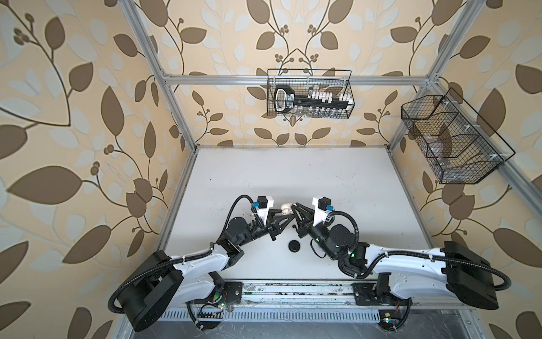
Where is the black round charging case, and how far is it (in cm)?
(294, 246), 84.8 cm
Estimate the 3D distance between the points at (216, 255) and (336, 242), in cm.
33.1
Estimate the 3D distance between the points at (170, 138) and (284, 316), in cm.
92.8
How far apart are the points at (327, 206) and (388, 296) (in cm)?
34.8
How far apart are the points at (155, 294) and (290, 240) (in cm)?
54.0
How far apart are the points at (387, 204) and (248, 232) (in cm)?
70.1
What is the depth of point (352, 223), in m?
0.51
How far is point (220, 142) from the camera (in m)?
1.25
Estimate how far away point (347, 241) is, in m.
0.54
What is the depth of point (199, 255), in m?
0.54
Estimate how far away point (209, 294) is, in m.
0.64
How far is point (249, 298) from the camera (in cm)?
74.9
